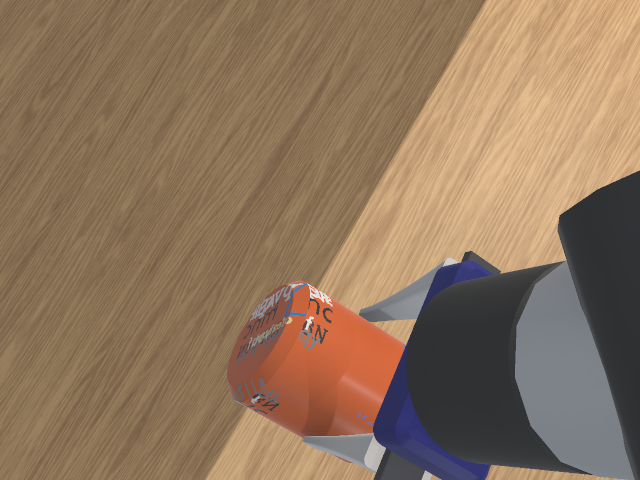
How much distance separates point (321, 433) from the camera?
17.71 inches

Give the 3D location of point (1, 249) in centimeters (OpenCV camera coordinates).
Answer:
(-63.5, 1.9, 175.1)

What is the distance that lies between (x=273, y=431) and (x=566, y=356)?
0.562m

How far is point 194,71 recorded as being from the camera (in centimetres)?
183.6

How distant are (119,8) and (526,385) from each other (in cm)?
175.3

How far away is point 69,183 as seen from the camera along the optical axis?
1.782 meters

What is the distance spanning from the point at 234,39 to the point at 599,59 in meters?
1.102

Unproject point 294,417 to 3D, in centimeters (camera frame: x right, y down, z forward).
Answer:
(-1.3, 9.0, 44.4)

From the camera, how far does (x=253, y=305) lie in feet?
5.619

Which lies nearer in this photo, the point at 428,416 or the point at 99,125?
the point at 428,416

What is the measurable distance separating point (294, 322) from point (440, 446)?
0.115 meters

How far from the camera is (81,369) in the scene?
169.0 cm

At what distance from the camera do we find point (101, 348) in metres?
1.699

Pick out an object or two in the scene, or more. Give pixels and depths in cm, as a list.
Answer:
- jar (312, 364): 43.2 cm

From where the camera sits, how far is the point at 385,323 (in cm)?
82.0

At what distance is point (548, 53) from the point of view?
2.894 ft

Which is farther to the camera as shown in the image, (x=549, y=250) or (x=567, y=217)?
(x=549, y=250)
